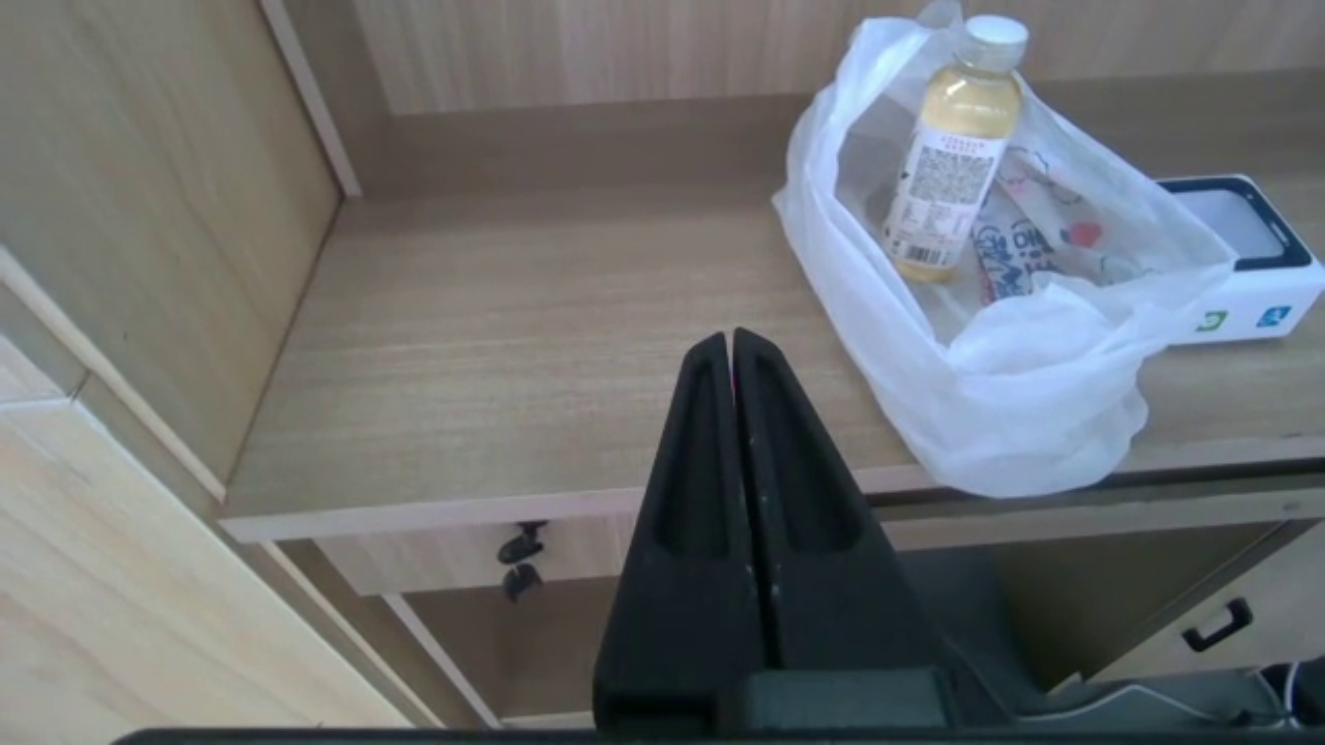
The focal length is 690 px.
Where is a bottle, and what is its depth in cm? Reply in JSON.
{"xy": [974, 94], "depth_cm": 42.2}
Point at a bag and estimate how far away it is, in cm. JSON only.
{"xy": [1000, 379], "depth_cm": 33.5}
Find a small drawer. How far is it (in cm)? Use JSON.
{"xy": [421, 559], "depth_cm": 46.0}
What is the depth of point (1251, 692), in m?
1.02
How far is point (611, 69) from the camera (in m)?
0.67
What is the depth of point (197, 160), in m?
0.39
